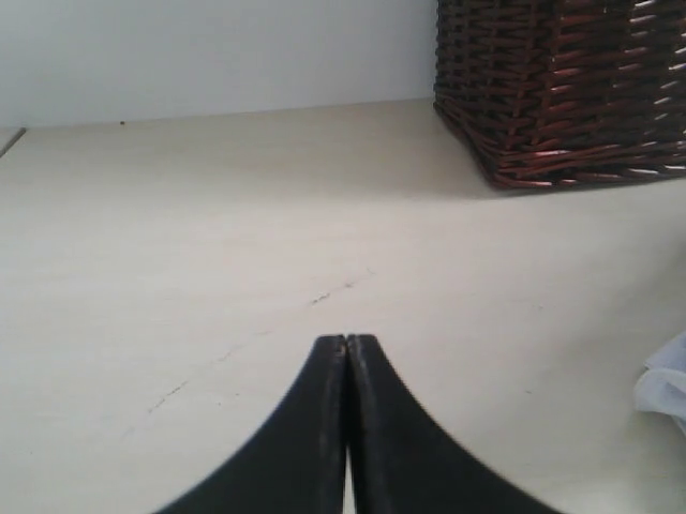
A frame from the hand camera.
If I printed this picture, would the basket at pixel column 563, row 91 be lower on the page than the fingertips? No.
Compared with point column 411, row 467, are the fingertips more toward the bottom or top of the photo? The fingertips are closer to the top edge than point column 411, row 467.
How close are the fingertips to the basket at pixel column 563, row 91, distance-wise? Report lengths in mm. The fingertips are 374 millimeters from the basket at pixel column 563, row 91.
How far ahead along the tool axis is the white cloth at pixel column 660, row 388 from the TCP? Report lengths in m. Close to 0.148 meters.
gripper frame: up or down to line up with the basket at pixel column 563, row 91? For pointing at the basket at pixel column 563, row 91, the required vertical shift in the gripper's own frame is up.
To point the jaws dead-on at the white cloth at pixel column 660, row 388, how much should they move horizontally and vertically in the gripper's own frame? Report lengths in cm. In the gripper's own frame, pointing the fingers straight at the white cloth at pixel column 660, row 388 calls for a shift of 17.7 centimeters right and 11.4 centimeters down.
